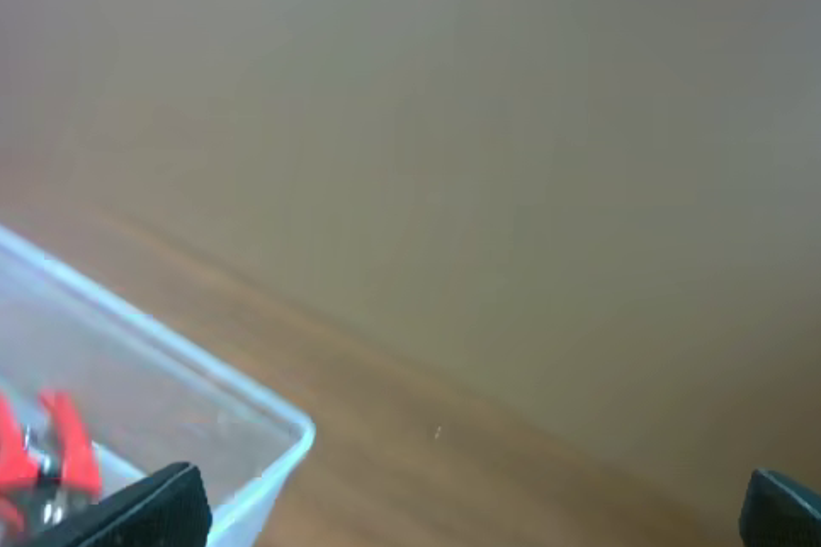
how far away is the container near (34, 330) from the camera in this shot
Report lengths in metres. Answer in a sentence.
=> The photo places the container near (34, 330) at a depth of 0.37 metres.
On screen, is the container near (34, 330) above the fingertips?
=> Yes.
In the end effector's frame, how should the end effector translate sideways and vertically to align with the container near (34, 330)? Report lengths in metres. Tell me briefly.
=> Shift 0.30 metres to the left and 0.11 metres down.
